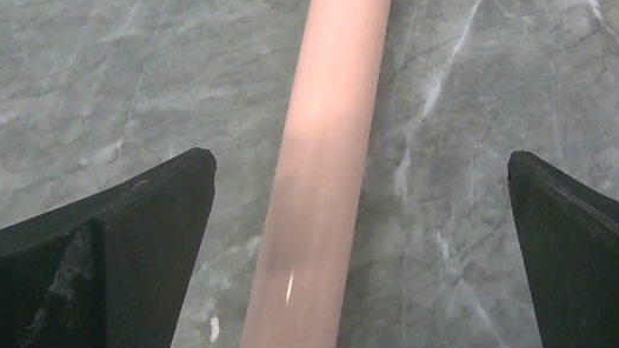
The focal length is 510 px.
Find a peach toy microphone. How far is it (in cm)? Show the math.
Location: (335, 113)
Endpoints: (286, 118), (370, 132)
Size in the image = sqrt((370 - 286)^2 + (132 - 118)^2) = 85 px
Actual size: about 3.2 cm
Depth = focal length * actual size / size in the image = 510 * 3.2 / 85 = 19.2 cm
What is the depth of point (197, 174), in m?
0.136
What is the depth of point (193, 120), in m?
0.219
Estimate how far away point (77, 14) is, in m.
0.237
